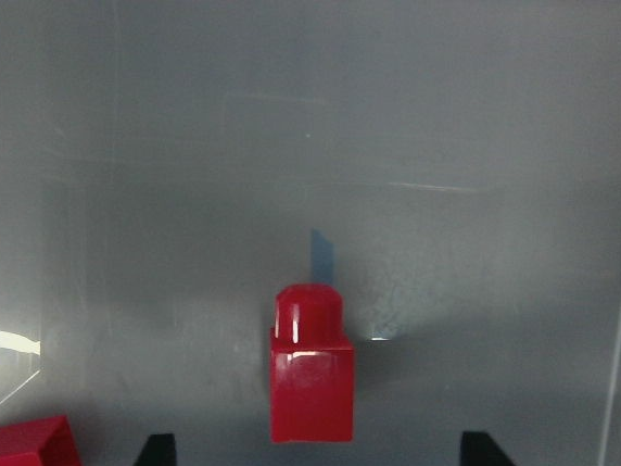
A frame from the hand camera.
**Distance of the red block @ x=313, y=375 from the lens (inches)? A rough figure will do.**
7 in

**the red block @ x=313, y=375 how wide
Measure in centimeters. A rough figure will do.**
3 cm

